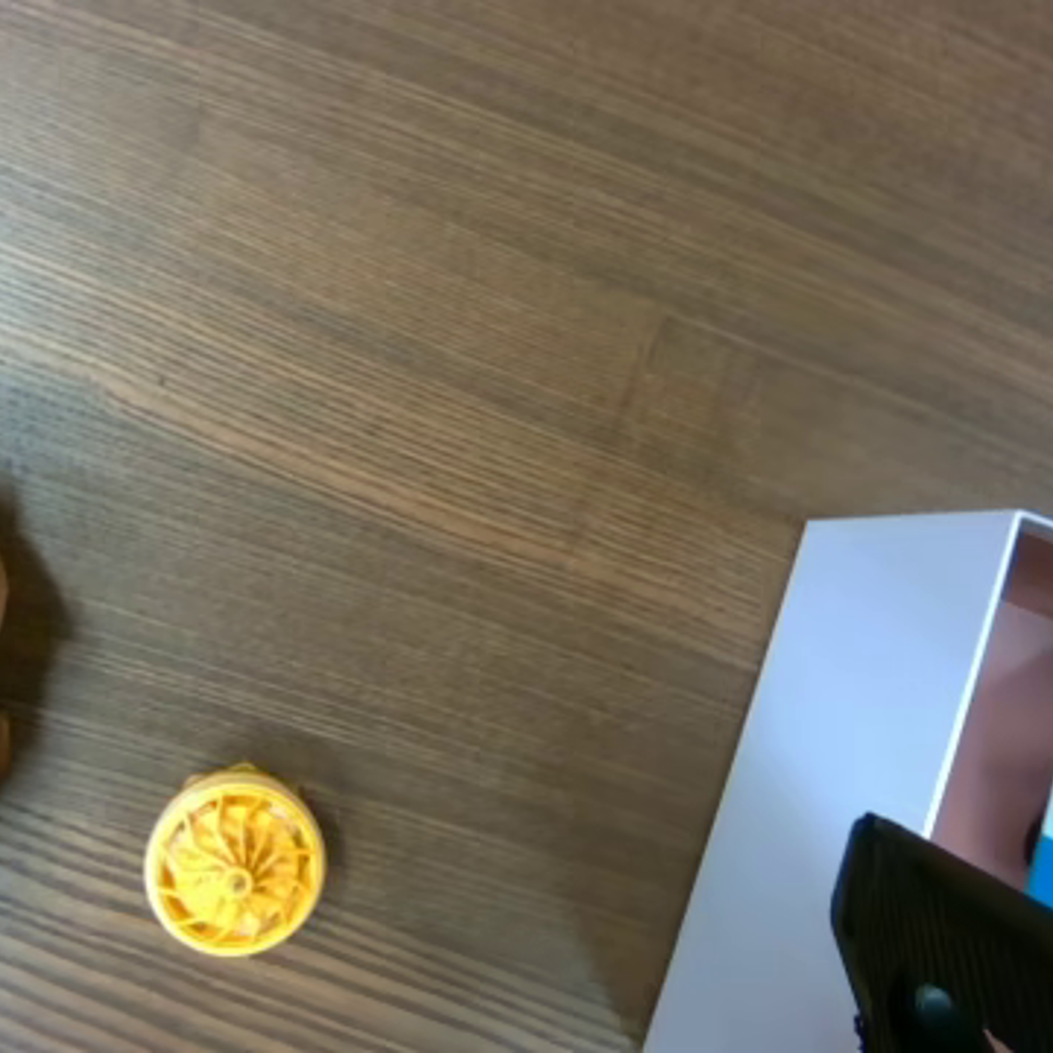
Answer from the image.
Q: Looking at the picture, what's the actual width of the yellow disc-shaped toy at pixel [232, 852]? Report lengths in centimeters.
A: ~5.2 cm.
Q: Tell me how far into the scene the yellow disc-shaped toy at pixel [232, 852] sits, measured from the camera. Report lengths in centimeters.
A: ~26.9 cm.
